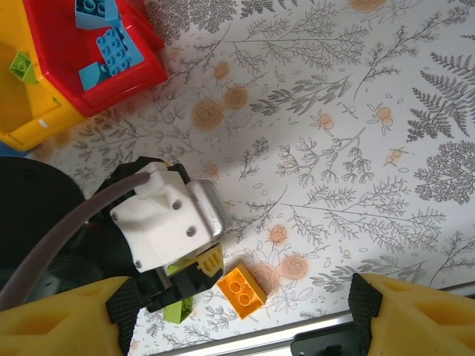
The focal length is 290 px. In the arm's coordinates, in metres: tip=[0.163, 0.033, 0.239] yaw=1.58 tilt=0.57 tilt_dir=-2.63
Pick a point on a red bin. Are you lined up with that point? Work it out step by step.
Red bin: pixel (122, 85)
Going straight down, the gripper lands at: (303, 220)
Offset right in the picture ≈ -0.199 m
Offset up in the picture ≈ 0.158 m
Picture right, in the arm's axes = (cos(yaw), sin(yaw)) = (cos(1.58), sin(1.58)) = (-0.009, 1.000)
Picture up, in the arm's axes = (-sin(yaw), cos(yaw)) = (-1.000, -0.009)
Move = offset right * picture right + offset up * picture up = -0.199 * (-0.009, 1.000) + 0.158 * (-1.000, -0.009) = (-0.156, -0.200) m
Target = tip + move = (0.163, 0.033) + (-0.156, -0.200) = (0.007, -0.167) m
Length of the move = sqrt((-0.156)^2 + (-0.200)^2) = 0.254 m
Lined up (within 0.02 m)? 0.254 >= 0.02, so no
